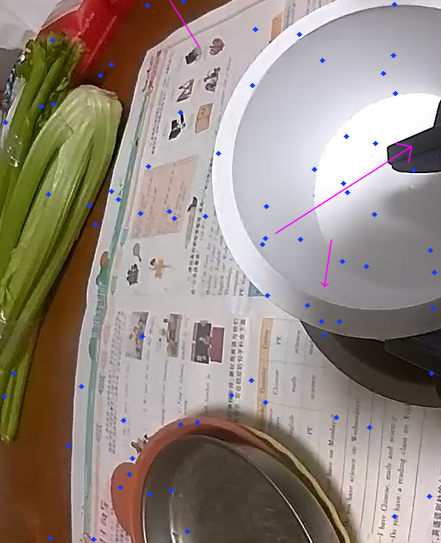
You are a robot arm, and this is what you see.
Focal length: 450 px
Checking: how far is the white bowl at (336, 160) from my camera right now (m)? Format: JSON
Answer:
{"answer_m": 0.162}
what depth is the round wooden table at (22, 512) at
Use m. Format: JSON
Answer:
{"answer_m": 0.439}
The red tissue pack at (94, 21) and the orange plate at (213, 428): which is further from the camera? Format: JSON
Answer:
{"answer": "red tissue pack"}
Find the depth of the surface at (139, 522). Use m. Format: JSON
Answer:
{"answer_m": 0.237}
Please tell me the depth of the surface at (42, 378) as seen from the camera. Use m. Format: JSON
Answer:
{"answer_m": 0.439}
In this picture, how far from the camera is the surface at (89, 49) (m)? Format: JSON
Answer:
{"answer_m": 0.504}
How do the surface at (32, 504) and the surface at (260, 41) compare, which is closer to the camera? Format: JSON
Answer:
{"answer": "surface at (260, 41)"}
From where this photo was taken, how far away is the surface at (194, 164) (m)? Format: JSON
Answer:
{"answer_m": 0.329}
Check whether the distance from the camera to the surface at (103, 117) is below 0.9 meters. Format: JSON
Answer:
{"answer": true}
